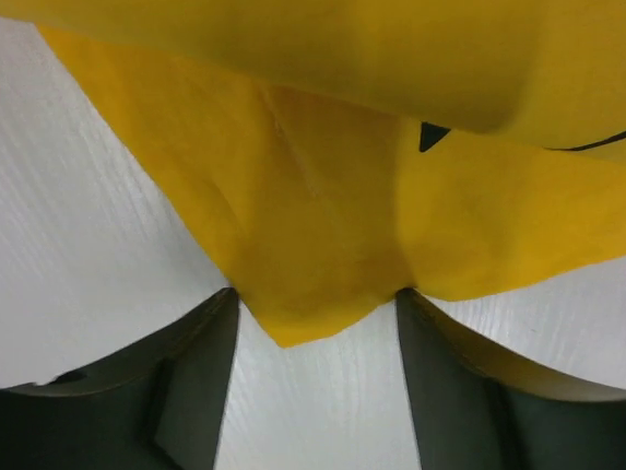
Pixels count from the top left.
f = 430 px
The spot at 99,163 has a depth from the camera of 12.1 cm.
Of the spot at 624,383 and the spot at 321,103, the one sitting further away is the spot at 624,383.
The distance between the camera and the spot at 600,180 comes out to 11.6 cm.
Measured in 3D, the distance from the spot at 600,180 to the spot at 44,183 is 15.9 cm.
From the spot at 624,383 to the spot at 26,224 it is 22.4 cm.
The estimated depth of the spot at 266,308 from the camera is 14.8 cm.
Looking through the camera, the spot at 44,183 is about 12.5 cm away.
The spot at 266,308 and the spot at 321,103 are 7.4 cm apart.
